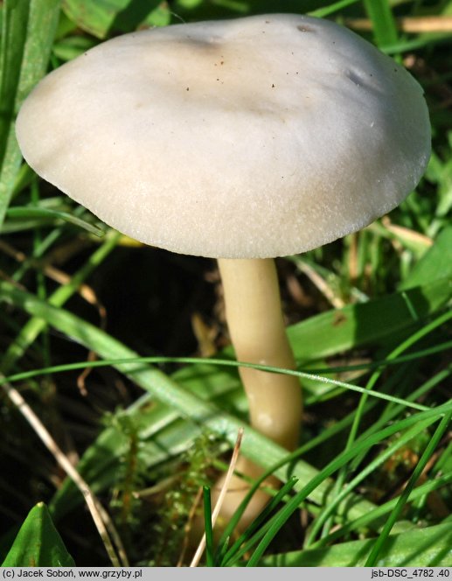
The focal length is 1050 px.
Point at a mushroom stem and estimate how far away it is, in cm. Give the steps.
Position in the image: (262, 347)
Endpoints: (243, 260), (285, 447)
Span in the image = sqrt((285 - 243)^2 + (447 - 260)^2) = 192 px
Actual span: about 2.2 cm
Depth = focal length * actual span / span in the image = 1050 * 2.2 / 192 = 12.0 cm
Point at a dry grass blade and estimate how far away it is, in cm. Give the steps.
Position in the image: (221, 496)
Endpoints: (195, 566), (242, 428)
Span in the image = sqrt((242 - 195)^2 + (566 - 428)^2) = 146 px
Actual span: about 1.5 cm
Depth = focal length * actual span / span in the image = 1050 * 1.5 / 146 = 10.8 cm
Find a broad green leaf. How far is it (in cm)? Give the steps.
Position in the image: (228, 377)
Endpoints: (57, 496), (445, 279)
Span in the image = sqrt((445 - 57)^2 + (496 - 279)^2) = 445 px
Actual span: about 5.7 cm
Depth = focal length * actual span / span in the image = 1050 * 5.7 / 445 = 13.4 cm
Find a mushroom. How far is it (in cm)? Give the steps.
Position in the image: (233, 157)
Endpoints: (45, 80), (380, 213)
Span in the image = sqrt((380 - 45)^2 + (213 - 80)^2) = 360 px
Actual span: about 3.6 cm
Depth = focal length * actual span / span in the image = 1050 * 3.6 / 360 = 10.5 cm
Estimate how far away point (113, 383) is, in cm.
15.4
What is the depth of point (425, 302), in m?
0.134
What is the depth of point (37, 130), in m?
0.108
